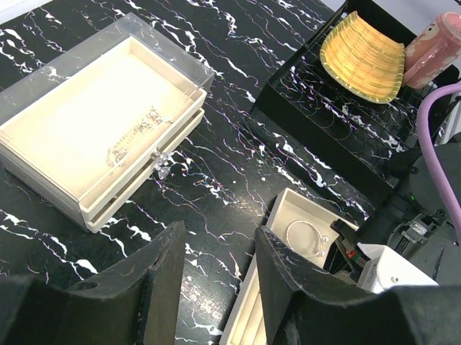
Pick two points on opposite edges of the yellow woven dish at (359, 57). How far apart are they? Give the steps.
Actual size ≈ 16.9 cm
Edge pixels: (328, 34), (401, 85)
Size in pixels = √((401 - 328)² + (85 - 34)²) = 89 px
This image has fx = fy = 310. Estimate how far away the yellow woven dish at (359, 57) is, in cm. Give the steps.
Depth = focal length × actual size / size in pixels = 310 × 16.9 / 89 = 58.9 cm
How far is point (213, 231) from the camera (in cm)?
42.2
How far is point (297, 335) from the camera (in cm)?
7.4
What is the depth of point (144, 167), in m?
0.391
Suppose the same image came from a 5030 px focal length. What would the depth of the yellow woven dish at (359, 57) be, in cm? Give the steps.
Depth = focal length × actual size / size in pixels = 5030 × 16.9 / 89 = 955.1 cm
